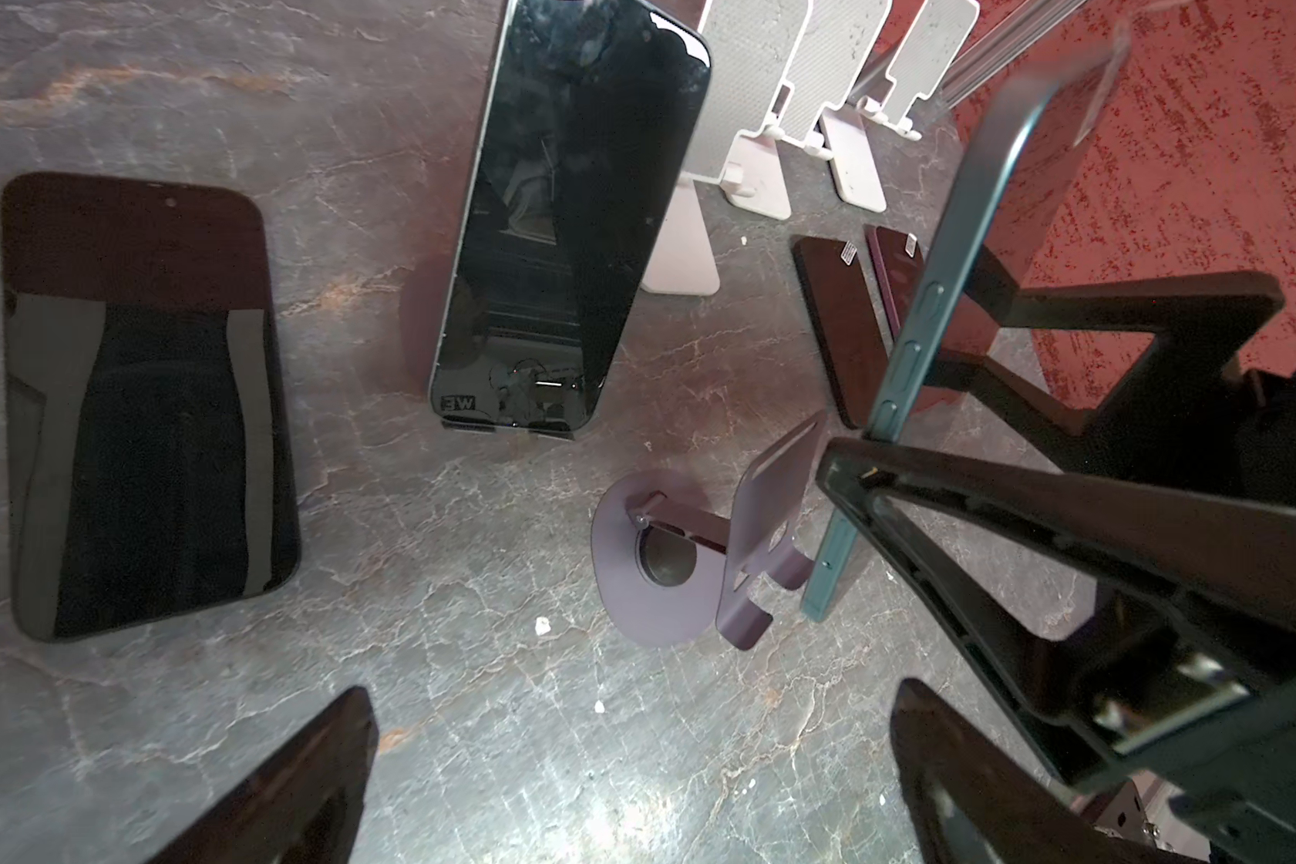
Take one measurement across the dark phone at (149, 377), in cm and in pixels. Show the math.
Actual size ≈ 14.7 cm
Opposite edges: (145, 182), (156, 617)
Size in the image = √((156 − 145)² + (617 − 182)²) = 435 px
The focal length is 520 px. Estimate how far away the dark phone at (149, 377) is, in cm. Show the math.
Depth = focal length × actual size / size in the image = 520 × 14.7 / 435 = 17.6 cm
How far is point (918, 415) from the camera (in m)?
0.12
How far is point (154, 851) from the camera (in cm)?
15.5
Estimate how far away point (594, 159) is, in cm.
17.6
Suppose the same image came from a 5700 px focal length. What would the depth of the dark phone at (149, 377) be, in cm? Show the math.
Depth = focal length × actual size / size in the image = 5700 × 14.7 / 435 = 192.6 cm
